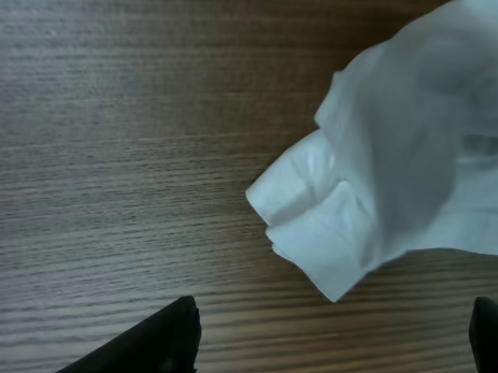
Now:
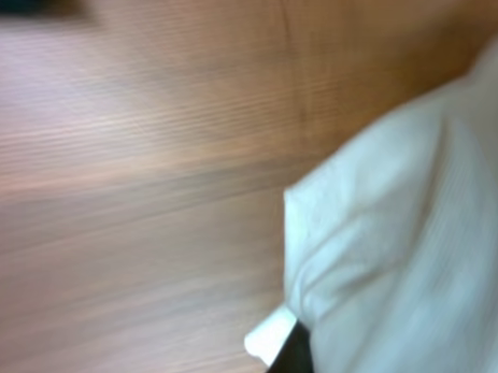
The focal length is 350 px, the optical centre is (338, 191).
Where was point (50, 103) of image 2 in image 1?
out of view
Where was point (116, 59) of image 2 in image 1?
out of view
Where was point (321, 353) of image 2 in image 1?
on the gripper
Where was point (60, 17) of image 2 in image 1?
out of view
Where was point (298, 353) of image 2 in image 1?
on the gripper
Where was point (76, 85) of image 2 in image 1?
out of view
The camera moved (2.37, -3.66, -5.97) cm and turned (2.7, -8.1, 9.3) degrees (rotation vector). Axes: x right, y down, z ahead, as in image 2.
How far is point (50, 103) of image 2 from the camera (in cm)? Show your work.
Match in image 1: out of view, so can't triangulate
Depth by eye ≈ 16.9 cm
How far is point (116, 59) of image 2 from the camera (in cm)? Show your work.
Match in image 1: out of view, so can't triangulate
Depth by eye ≈ 16.8 cm
